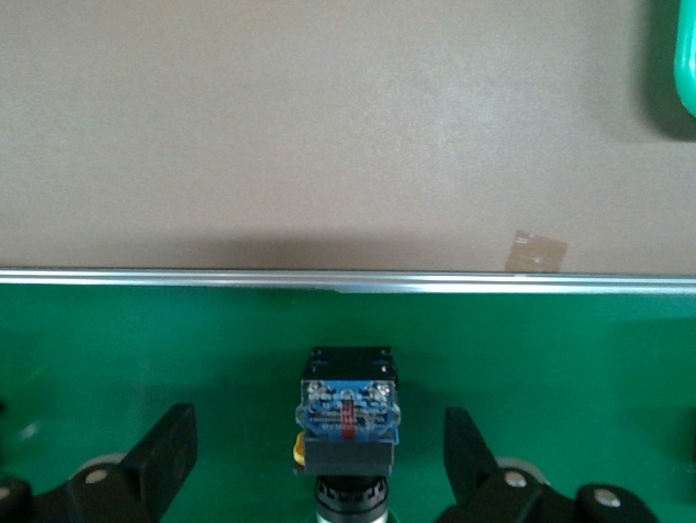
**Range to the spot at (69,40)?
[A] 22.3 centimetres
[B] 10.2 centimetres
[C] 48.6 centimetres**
A

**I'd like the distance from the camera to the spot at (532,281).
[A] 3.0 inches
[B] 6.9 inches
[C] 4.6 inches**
B

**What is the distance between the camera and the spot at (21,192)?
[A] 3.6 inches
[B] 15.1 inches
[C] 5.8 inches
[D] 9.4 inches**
D

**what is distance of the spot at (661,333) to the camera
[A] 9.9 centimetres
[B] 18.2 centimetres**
B

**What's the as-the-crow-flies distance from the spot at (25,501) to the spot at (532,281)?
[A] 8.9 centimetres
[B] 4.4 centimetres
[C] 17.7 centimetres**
C

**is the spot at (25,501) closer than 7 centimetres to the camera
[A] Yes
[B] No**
B

